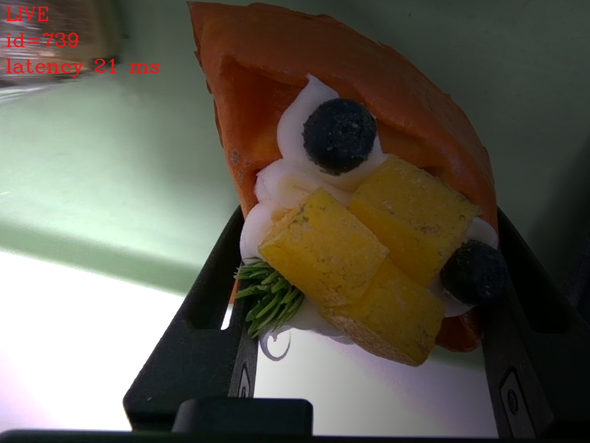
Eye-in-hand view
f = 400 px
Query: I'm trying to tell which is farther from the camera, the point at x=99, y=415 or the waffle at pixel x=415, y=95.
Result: The point at x=99, y=415 is more distant.
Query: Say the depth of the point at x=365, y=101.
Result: I'd estimate 8.2 centimetres.
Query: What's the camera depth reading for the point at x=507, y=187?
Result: Depth: 12.9 centimetres.
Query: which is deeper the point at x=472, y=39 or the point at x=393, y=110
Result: The point at x=472, y=39 is the more distant one.
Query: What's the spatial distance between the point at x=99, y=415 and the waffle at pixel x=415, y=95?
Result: 22.3 centimetres or so.
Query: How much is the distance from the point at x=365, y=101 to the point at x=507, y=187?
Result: Around 7.5 centimetres.
